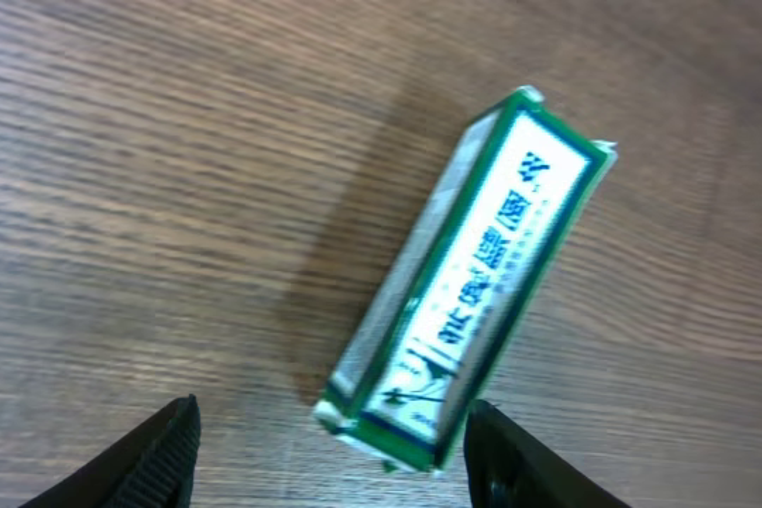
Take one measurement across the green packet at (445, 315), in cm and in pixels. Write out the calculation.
Actual span ≈ 9.6 cm
Endpoints: (369, 452), (555, 118)
Span in the image = √((555 − 369)² + (452 − 118)²) = 382 px
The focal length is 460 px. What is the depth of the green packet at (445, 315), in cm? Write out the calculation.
Depth = focal length × actual span ÷ span in the image = 460 × 9.6 ÷ 382 = 11.6 cm
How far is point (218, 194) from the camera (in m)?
0.117
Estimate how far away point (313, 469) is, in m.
0.132
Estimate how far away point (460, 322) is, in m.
0.114
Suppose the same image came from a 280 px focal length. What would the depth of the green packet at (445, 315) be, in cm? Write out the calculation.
Depth = focal length × actual span ÷ span in the image = 280 × 9.6 ÷ 382 = 7.0 cm
